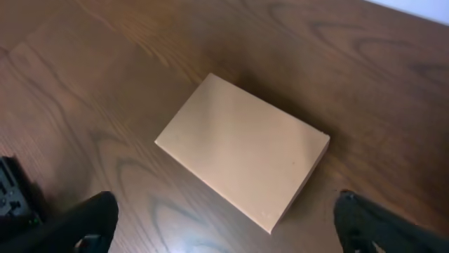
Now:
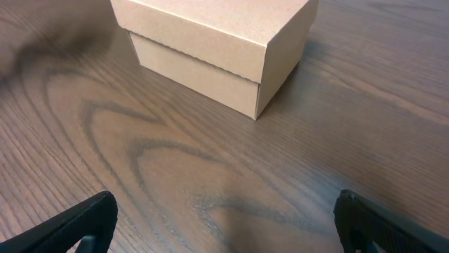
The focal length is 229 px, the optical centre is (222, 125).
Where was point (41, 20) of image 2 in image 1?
[104, 97]
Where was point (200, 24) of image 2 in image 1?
[224, 196]
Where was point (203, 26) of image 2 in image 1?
[227, 198]
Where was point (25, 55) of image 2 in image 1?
[101, 140]
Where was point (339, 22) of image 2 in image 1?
[367, 100]
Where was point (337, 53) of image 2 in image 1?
[355, 147]
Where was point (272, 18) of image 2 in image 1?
[279, 195]
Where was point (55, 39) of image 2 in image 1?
[118, 121]
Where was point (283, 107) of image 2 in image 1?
[296, 213]
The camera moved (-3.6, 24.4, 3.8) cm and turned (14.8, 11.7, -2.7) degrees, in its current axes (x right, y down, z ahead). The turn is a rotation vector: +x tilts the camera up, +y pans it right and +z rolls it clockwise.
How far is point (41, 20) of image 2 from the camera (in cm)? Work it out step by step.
In image 1: (104, 97)
Lens distortion: small
Without the rotation = (104, 97) rotated by (-14.8, -11.7, 2.7) degrees = (37, 149)
Disparity in y = 149 - 20 = 129 px
Pixels from centre = 149 - 125 = 24 px
Depth = (focal length * move down - pixels from centre * move ahead) / disparity = (229 * 24.4 - 24 * 3.8) / 129 = (5587.6 - 91.2) / 129 = 5496.4 / 129 = 42.6 cm
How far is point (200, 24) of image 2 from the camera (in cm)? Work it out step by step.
In image 1: (224, 196)
Lens distortion: small
Without the rotation = (224, 196) rotated by (-14.8, -11.7, 2.7) degrees = (168, 270)
Disparity in y = 270 - 24 = 246 px
Pixels from centre = 270 - 125 = 145 px
Depth = (focal length * move down - pixels from centre * move ahead) / disparity = (229 * 24.4 - 145 * 3.8) / 246 = (5587.6 - 551) / 246 = 5036.6 / 246 = 20.5 cm
